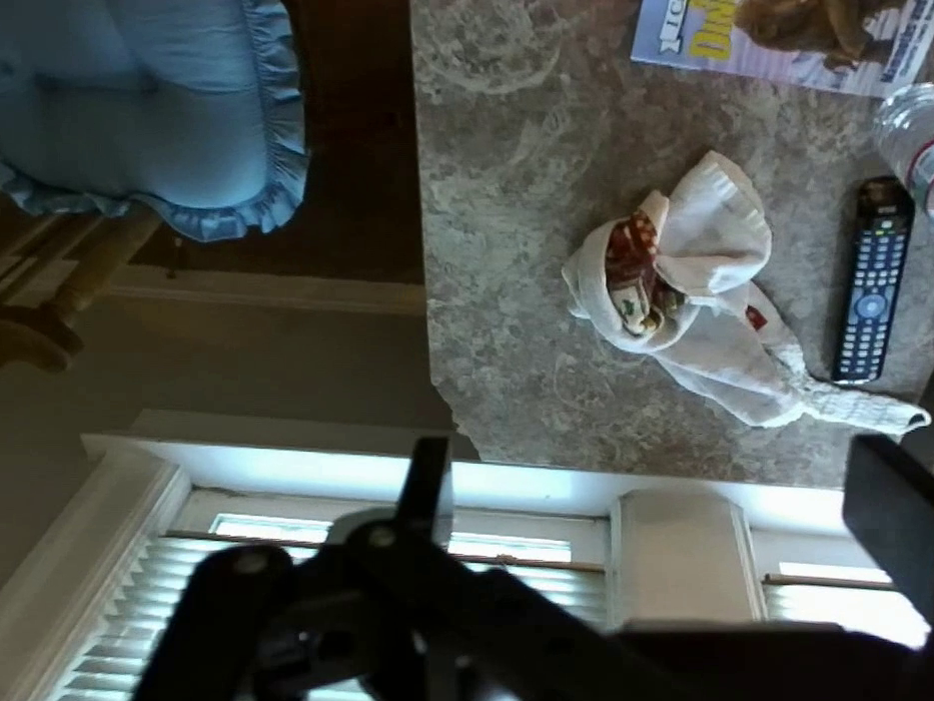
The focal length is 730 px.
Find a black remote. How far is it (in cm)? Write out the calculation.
Position in the image: (870, 285)
Edge pixels: (847, 277), (900, 285)
Apparent span = sqrt((900 - 847)^2 + (285 - 277)^2) = 54 px
Real span: about 4.9 cm
Depth = focal length * real span / apparent span = 730 * 4.9 / 54 = 66.2 cm
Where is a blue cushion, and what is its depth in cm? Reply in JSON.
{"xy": [129, 100], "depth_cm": 79.1}
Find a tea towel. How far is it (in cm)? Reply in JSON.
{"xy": [716, 234], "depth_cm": 65.4}
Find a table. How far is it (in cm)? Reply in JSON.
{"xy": [511, 181], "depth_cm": 67.9}
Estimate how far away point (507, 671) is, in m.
0.082
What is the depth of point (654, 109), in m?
0.629
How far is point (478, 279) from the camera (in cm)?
74.7
